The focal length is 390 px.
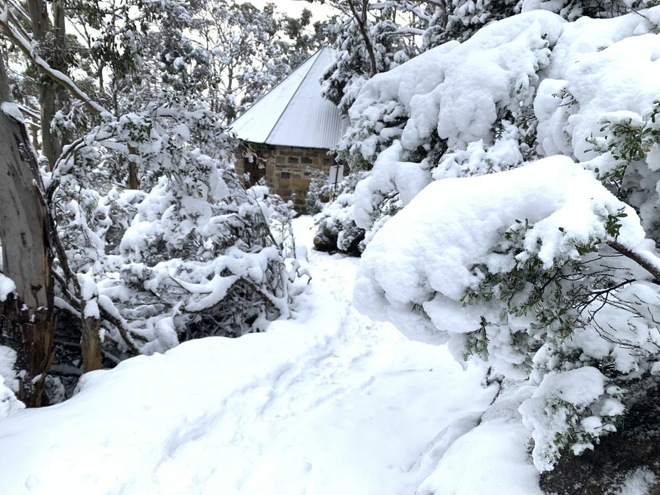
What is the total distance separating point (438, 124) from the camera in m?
3.03

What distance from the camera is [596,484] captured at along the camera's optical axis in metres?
1.82

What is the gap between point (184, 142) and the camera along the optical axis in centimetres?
370

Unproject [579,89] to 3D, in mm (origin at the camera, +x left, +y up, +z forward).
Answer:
(-1280, 808, 1999)

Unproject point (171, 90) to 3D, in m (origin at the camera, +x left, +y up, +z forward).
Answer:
(1.55, 1.54, 3.81)

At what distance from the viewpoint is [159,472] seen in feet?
7.95

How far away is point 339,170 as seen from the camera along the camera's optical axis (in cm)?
1205

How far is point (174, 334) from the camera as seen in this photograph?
4207 millimetres

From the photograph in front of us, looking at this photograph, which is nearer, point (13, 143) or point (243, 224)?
point (13, 143)

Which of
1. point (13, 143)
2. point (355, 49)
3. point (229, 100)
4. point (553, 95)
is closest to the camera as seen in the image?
point (553, 95)

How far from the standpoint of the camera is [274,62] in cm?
2245

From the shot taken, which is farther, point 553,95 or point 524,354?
point 553,95

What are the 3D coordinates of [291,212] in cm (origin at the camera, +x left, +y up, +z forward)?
(68, 62, 689)

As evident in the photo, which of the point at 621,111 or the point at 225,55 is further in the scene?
the point at 225,55

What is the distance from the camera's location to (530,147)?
3211mm

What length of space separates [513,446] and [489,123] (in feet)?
7.03

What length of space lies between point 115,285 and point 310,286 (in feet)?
9.81

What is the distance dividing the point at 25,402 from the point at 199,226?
2.04 m

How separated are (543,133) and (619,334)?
1263 millimetres

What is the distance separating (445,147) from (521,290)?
2.03 m

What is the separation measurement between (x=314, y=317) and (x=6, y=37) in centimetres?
611

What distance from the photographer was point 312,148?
43.4ft

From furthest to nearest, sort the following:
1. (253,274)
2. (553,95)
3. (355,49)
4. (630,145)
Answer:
1. (355,49)
2. (253,274)
3. (553,95)
4. (630,145)
